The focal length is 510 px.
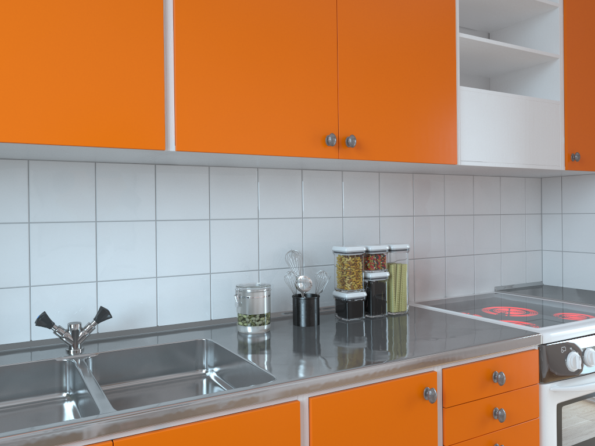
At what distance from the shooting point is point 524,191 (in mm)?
2584

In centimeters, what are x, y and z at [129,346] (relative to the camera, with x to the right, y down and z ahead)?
(-44, 38, 150)

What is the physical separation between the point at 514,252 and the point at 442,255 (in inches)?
19.5

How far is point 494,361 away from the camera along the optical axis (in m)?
1.49

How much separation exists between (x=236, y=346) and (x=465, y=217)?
138cm

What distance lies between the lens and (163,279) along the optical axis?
170cm

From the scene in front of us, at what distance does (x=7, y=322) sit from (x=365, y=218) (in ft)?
4.34

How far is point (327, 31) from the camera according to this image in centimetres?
158

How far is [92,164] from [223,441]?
939mm

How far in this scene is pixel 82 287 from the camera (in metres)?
1.58

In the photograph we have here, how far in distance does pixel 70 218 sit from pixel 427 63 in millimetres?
1287

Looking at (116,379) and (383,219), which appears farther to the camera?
(383,219)

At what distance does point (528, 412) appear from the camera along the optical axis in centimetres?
156

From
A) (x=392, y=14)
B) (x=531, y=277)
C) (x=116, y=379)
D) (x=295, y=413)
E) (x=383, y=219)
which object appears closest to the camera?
(x=295, y=413)

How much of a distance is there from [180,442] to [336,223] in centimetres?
116

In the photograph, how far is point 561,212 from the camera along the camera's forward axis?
2.55 metres

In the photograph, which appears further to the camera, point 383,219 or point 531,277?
point 531,277

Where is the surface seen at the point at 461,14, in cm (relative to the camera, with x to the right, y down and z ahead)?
(77, -88, 222)

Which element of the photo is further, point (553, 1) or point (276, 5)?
point (553, 1)

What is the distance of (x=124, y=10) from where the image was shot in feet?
4.23

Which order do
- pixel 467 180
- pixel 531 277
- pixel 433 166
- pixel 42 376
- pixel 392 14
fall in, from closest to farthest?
pixel 42 376 → pixel 392 14 → pixel 433 166 → pixel 467 180 → pixel 531 277

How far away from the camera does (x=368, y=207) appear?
83.0 inches

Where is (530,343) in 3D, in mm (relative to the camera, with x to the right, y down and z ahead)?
(755, 383, 1563)
